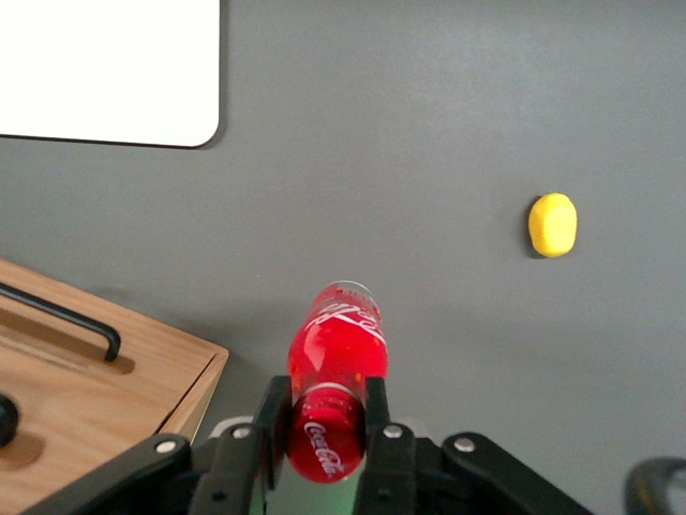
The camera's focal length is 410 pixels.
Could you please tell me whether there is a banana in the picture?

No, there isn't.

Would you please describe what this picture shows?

A black gripper is at a red Coca-Cola bottle above a grey surface, with a wooden item with a dark handle at the left, a white panel at the upper left and a small yellow object at the right.

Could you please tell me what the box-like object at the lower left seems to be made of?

It looks like wood.

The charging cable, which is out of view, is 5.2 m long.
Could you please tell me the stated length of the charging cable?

5.2 m

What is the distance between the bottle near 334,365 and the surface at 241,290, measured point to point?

approx. 38.7 cm

